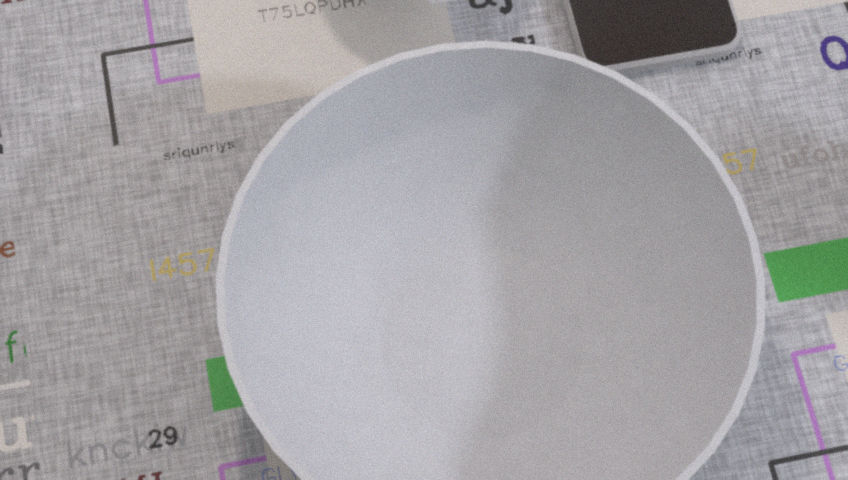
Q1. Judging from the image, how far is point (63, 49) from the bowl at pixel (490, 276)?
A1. 208 mm.

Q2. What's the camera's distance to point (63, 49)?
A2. 670 mm.

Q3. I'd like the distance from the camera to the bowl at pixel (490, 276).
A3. 628 mm.

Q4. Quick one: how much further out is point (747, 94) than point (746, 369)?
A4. 119 mm.

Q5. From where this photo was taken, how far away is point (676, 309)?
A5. 601 mm.

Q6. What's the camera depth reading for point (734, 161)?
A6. 654 mm.

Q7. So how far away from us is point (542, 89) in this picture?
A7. 609 mm.

